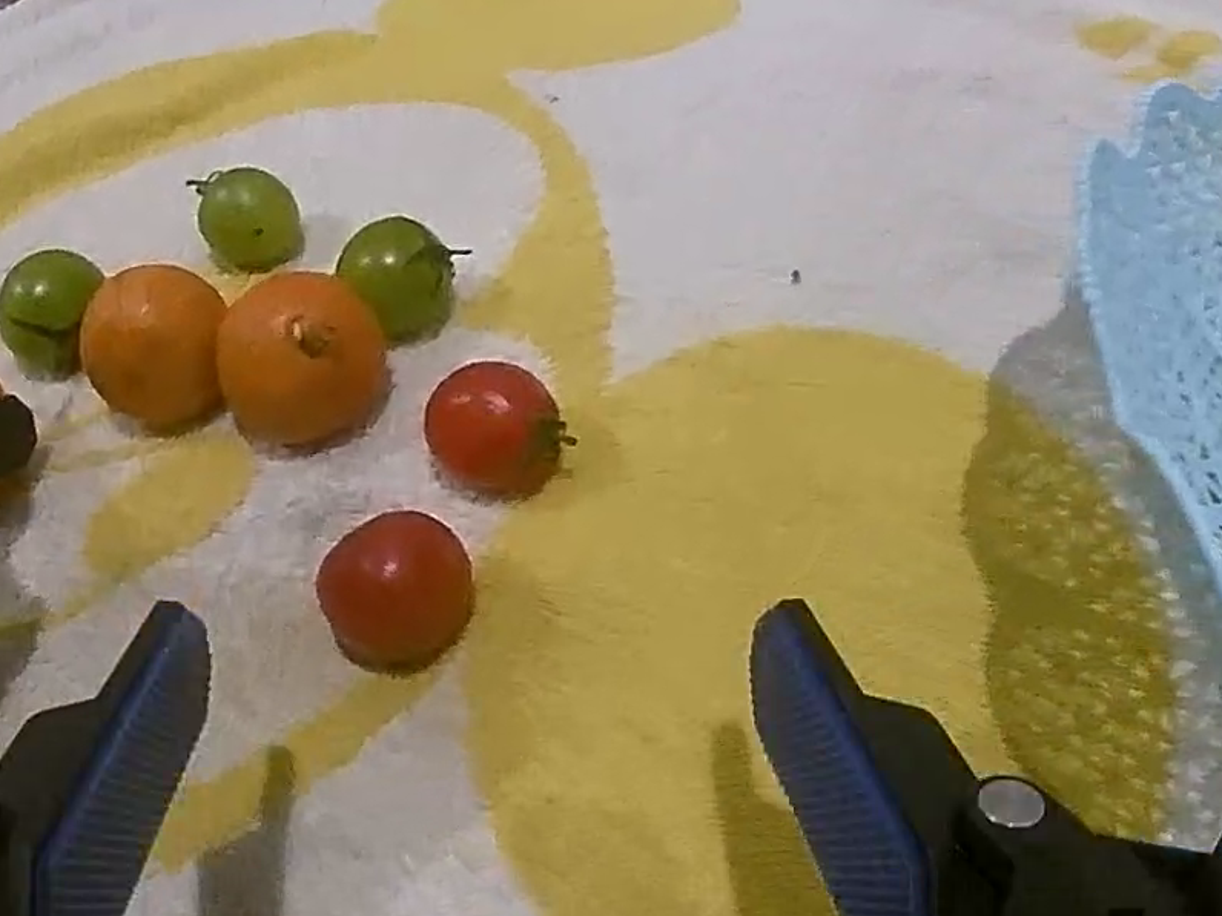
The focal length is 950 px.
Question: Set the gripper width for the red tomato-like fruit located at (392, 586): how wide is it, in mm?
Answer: 28 mm

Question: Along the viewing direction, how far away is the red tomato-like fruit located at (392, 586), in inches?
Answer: 6.4 in

